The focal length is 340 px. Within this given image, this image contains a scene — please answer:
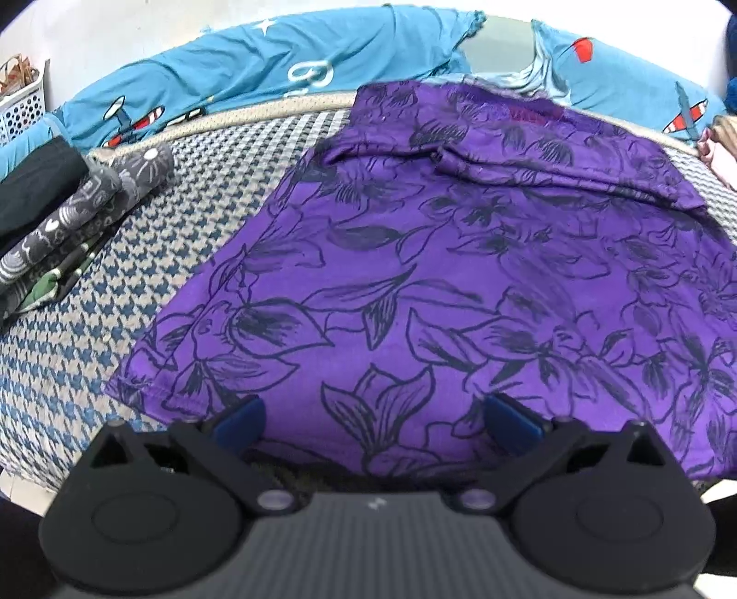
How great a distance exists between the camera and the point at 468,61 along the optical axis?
0.422 m

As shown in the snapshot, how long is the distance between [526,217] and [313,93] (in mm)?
392

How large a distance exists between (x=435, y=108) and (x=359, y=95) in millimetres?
117

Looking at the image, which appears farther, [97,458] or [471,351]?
[471,351]

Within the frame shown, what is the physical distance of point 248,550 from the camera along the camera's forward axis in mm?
44

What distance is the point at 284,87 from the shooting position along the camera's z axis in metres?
0.441

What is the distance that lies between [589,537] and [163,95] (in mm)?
723

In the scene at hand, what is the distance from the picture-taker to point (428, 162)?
31.1 centimetres

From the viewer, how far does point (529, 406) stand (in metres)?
0.149

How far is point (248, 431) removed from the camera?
119 millimetres

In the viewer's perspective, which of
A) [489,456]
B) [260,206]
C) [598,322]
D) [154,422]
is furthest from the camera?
[260,206]

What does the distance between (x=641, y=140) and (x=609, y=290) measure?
326 mm

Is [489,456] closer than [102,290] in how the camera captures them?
Yes

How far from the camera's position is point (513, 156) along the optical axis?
0.297 metres

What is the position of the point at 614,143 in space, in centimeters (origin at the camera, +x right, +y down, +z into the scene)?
(29.3, -21.5, 30.8)

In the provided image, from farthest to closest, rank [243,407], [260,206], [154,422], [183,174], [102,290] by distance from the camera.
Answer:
[183,174], [260,206], [102,290], [154,422], [243,407]

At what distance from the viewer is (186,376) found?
0.164 m

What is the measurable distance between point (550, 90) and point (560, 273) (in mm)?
437

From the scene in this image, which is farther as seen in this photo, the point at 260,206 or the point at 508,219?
the point at 260,206

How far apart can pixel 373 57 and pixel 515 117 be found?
24.1 centimetres

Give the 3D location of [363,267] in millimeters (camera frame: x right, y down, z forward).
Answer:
(-8, -32, 220)

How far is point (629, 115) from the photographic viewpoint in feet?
1.407

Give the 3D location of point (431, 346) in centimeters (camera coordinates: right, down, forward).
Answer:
(2.8, 1.5, 17.3)
